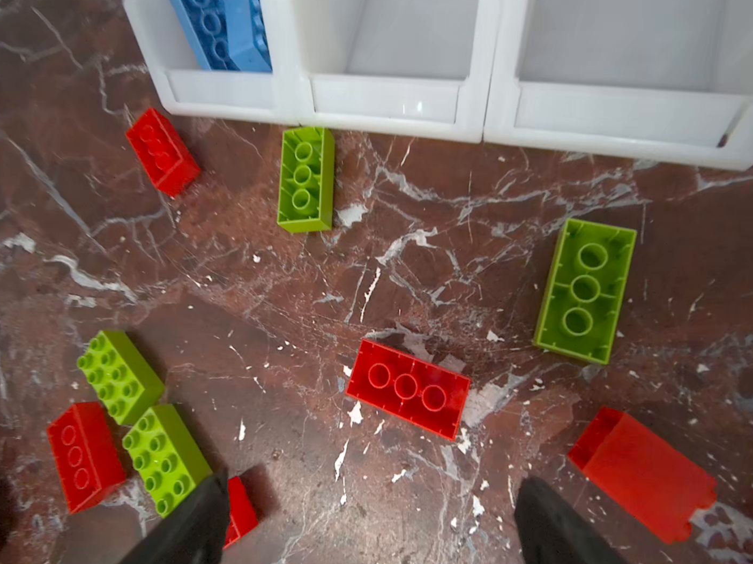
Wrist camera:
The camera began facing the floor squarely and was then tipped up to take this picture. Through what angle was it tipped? about 19 deg
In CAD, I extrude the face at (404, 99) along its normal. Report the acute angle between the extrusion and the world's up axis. about 44 deg
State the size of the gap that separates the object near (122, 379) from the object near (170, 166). about 107 mm
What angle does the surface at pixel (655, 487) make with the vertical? about 89 deg
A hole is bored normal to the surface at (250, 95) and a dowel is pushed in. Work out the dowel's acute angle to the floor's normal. about 43 deg
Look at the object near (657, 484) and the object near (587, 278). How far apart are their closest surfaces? about 21 mm
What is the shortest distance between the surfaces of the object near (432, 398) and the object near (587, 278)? about 38 mm
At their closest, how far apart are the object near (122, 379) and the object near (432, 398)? about 148 mm
